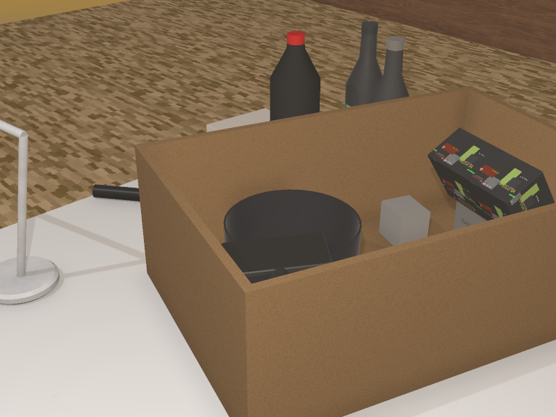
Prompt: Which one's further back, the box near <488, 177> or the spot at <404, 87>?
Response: the spot at <404, 87>

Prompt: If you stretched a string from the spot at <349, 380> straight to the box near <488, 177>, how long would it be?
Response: roughly 37.2cm

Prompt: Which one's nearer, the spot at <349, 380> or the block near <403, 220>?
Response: the spot at <349, 380>

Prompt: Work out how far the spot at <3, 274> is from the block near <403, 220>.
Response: roughly 62.9cm

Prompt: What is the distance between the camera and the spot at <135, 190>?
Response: roughly 134.0cm

